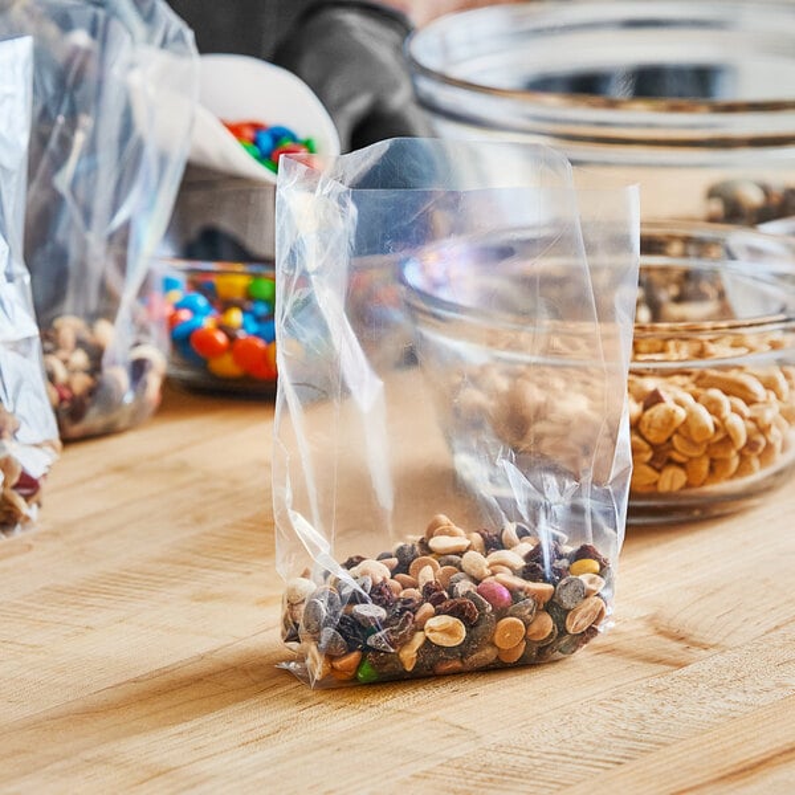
Q1. Before I go further, how long is the bag of trail mix at (448, 408), in inches? Answer in a sentence.
A1. It comes to about 7.5 inches.

Q2. Find the true width of the bag of trail mix at (448, 408). [inches] Tell me briefly.
A2. Roughly 4.9 inches.

